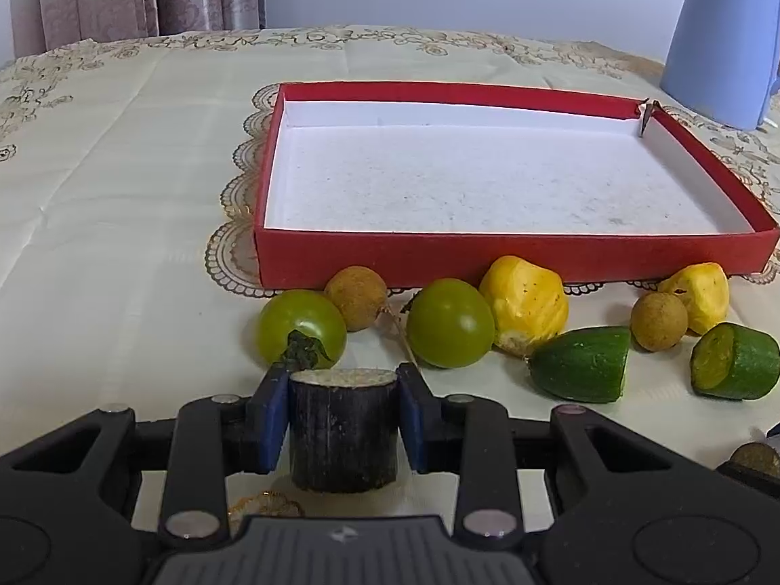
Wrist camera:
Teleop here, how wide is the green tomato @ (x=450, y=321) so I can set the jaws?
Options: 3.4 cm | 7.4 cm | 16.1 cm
3.4 cm
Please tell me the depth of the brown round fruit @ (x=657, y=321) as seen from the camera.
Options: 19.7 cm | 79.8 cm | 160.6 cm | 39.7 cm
19.7 cm
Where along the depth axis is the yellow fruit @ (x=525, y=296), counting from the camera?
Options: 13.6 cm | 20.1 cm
20.1 cm
